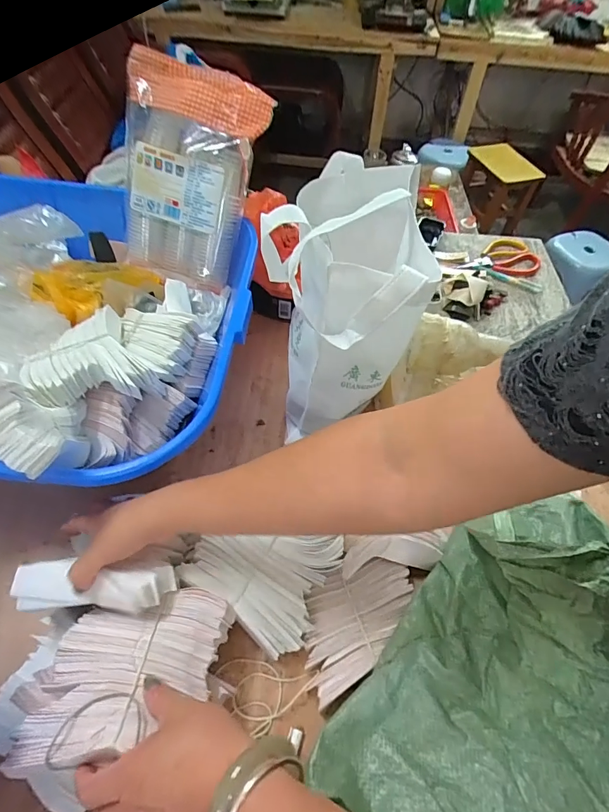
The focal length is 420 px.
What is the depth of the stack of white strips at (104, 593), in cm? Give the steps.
Opposite edges: (11, 584), (177, 587)
True span ≈ 16.4 cm
Apparent span = √((177 - 11)² + (587 - 584)²) = 166 px
Distance = focal length × true span / apparent span = 420 × 16.4 / 166 = 41.5 cm
